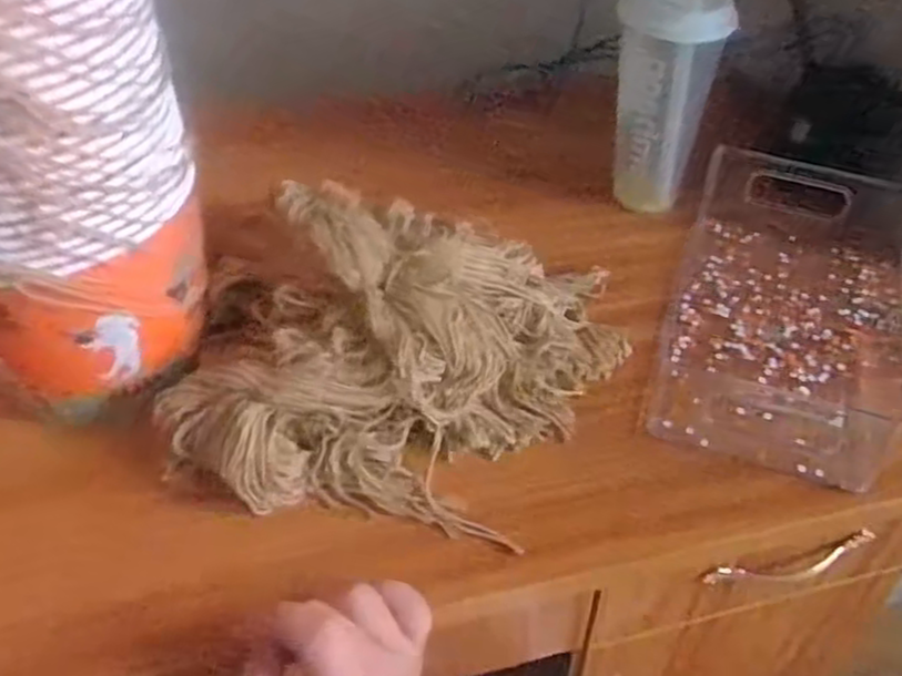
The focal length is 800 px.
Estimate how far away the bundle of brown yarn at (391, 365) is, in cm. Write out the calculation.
Edge pixels: (206, 297), (573, 428)
Actual size ≈ 24.6 cm
Size in the image = √((573 − 206)² + (428 − 297)²) = 390 px
Depth = focal length × actual size / size in the image = 800 × 24.6 / 390 = 50.5 cm
